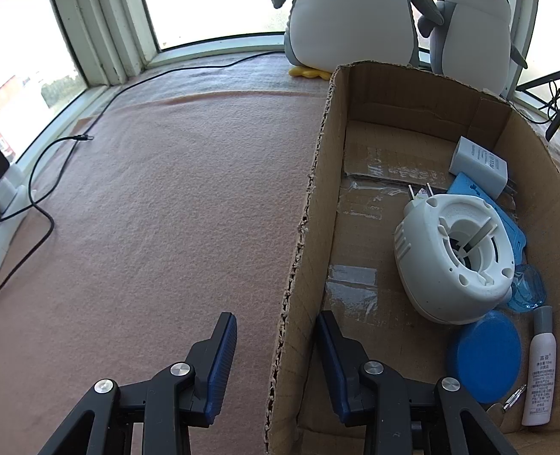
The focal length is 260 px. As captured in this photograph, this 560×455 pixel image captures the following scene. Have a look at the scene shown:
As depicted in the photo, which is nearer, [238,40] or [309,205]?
[309,205]

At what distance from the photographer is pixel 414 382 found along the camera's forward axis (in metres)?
0.069

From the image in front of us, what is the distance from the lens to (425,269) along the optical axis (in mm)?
93

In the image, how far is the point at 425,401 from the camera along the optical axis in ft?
0.193

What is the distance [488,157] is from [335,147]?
0.420ft

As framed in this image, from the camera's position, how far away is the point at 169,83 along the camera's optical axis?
13.54 inches

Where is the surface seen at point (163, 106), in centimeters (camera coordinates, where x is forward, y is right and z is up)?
(28.9, -14.7, 15.7)

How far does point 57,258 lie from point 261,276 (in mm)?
185

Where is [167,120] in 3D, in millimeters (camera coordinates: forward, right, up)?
(264, -125, 124)

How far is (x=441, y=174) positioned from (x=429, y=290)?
12.9cm

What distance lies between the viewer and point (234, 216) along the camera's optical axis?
17.5 cm

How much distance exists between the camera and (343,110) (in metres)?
0.191

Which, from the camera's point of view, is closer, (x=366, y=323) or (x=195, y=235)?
(x=366, y=323)

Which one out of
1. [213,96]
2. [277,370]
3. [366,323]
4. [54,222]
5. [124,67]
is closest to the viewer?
[277,370]

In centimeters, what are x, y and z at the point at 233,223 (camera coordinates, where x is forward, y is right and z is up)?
(17.2, -3.0, 0.3)

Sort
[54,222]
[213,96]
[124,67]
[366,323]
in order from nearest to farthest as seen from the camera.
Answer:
[366,323] < [54,222] < [213,96] < [124,67]

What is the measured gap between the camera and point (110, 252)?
16.7 centimetres

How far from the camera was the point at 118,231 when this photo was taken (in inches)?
7.00

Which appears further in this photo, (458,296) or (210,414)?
(458,296)

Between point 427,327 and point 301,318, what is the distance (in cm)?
8.0

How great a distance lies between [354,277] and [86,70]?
567 mm

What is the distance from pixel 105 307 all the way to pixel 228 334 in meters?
0.104

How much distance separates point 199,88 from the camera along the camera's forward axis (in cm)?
31.0
